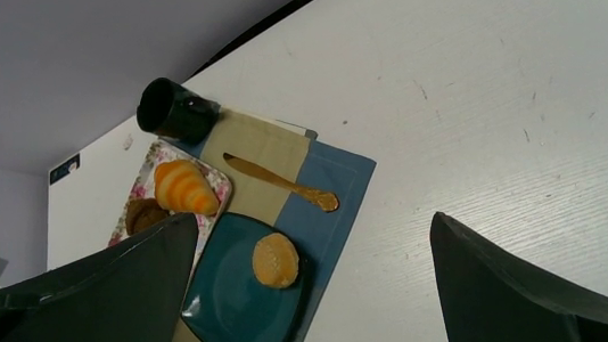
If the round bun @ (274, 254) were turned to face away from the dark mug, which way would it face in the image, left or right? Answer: right
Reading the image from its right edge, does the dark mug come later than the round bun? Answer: yes
